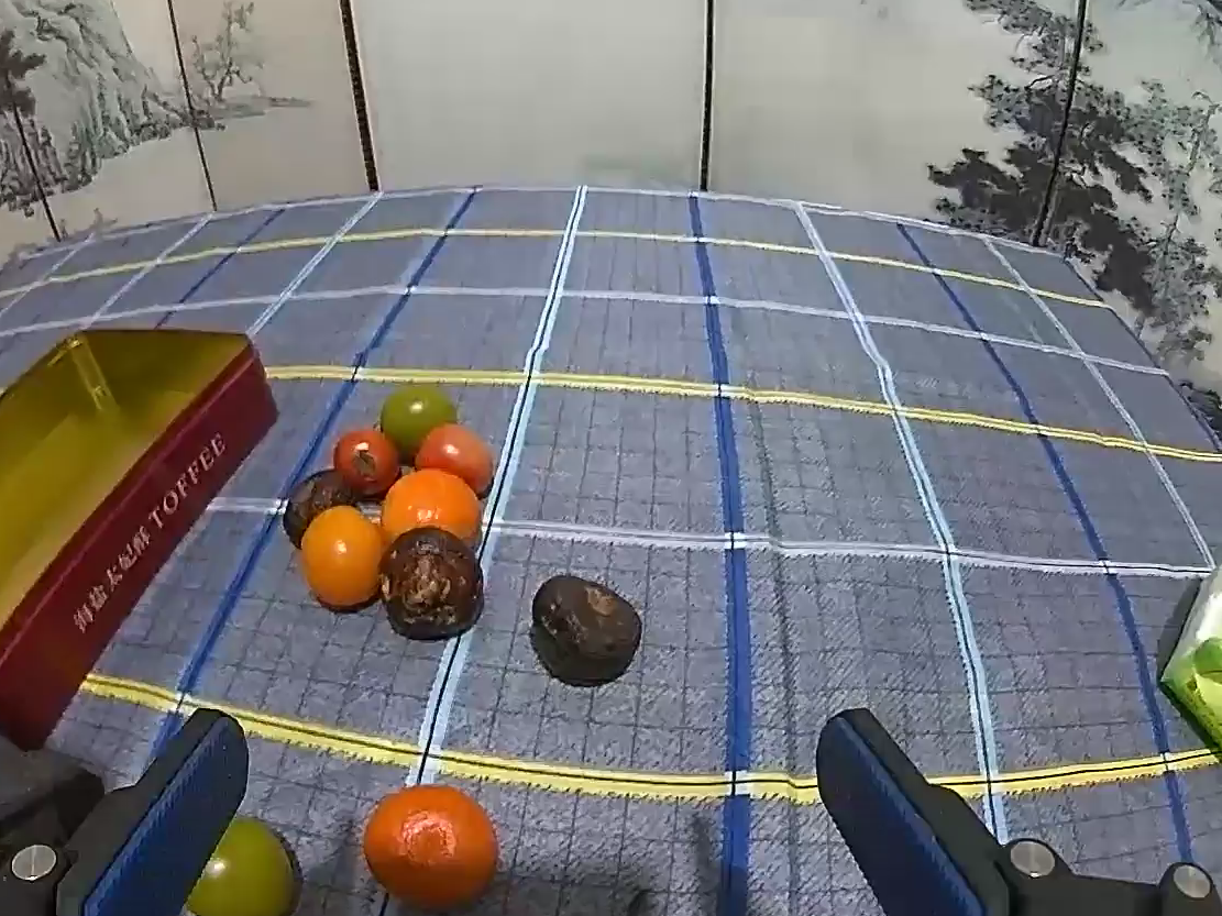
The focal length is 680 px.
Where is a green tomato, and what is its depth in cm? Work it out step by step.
Pixel: (416, 409)
Edge pixels: (390, 439), (440, 390)
Size in the image = √((440 - 390)² + (439 - 390)²) = 70 px
Physical size ≈ 3.3 cm
Distance from the camera = focal length × physical size / size in the image = 680 × 3.3 / 70 = 32.1 cm
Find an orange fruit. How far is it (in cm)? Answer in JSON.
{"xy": [428, 836], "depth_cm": 17.3}
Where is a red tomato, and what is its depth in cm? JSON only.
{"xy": [367, 459], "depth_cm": 29.1}
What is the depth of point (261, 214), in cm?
62.5
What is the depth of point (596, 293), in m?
0.44
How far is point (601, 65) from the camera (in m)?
0.76
